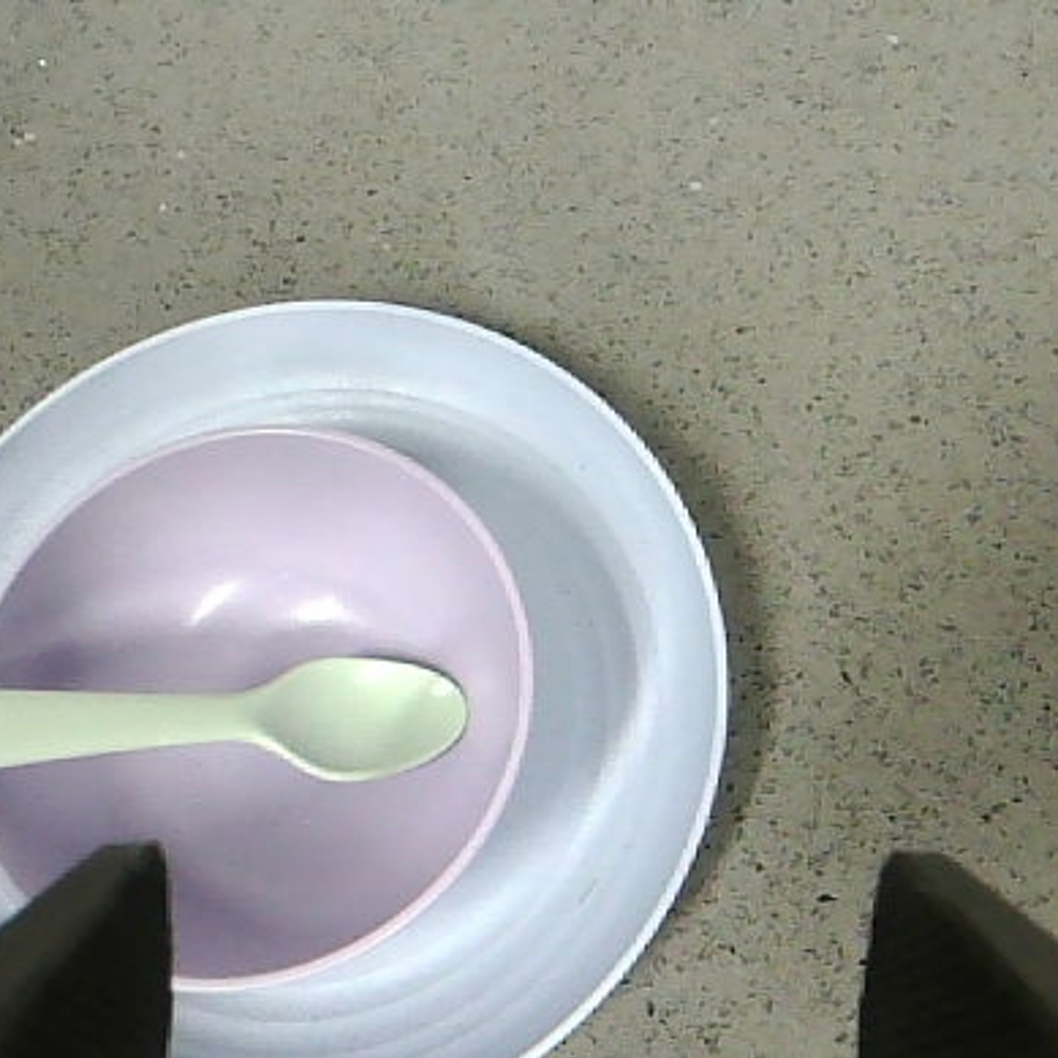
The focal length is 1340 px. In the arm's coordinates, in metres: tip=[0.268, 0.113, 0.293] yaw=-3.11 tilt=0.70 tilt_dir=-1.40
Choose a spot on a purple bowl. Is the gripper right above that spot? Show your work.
Purple bowl: at (246, 556)
Going straight down, the gripper lands at: (612, 1018)
Error right in the image ≈ -0.095 m
Error up in the image ≈ 0.116 m
Image right, in the arm's axes = (cos(yaw), sin(yaw)) = (cos(-3.11), sin(-3.11)) = (-1.000, -0.032)
Image up, in the arm's axes = (-sin(yaw), cos(yaw)) = (0.032, -1.000)
Move = error right × image right + error up × image up = -0.095 × (-1.000, -0.032) + 0.116 × (0.032, -1.000) = (0.099, -0.113) m
Target = tip + move = (0.268, 0.113) + (0.099, -0.113) = (0.367, 0.000) m
Distance to move = √(0.099² + (-0.113)²) = 0.150 m
Lined up (within 0.02 m)? 0.150 ≥ 0.02, so no
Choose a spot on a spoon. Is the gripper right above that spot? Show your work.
Spoon: at (349, 719)
Going straight down, the gripper lands at: (612, 1018)
Error right in the image ≈ -0.065 m
Error up in the image ≈ 0.071 m
Image right, in the arm's axes = (cos(yaw), sin(yaw)) = (cos(-3.11), sin(-3.11)) = (-1.000, -0.032)
Image up, in the arm's axes = (-sin(yaw), cos(yaw)) = (0.032, -1.000)
Move = error right × image right + error up × image up = -0.065 × (-1.000, -0.032) + 0.071 × (0.032, -1.000) = (0.067, -0.069) m
Target = tip + move = (0.268, 0.113) + (0.067, -0.069) = (0.335, 0.044) m
Distance to move = √(0.067² + (-0.069)²) = 0.096 m
Lined up (within 0.02 m)? 0.096 ≥ 0.02, so no
